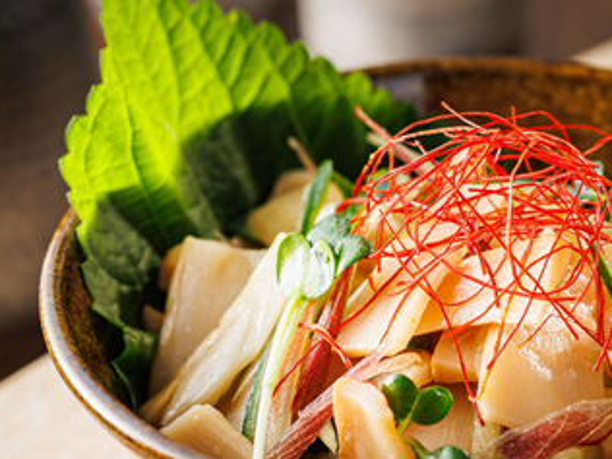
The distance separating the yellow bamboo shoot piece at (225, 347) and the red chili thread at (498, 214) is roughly 2 inches.
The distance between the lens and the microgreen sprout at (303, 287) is 9 inches.
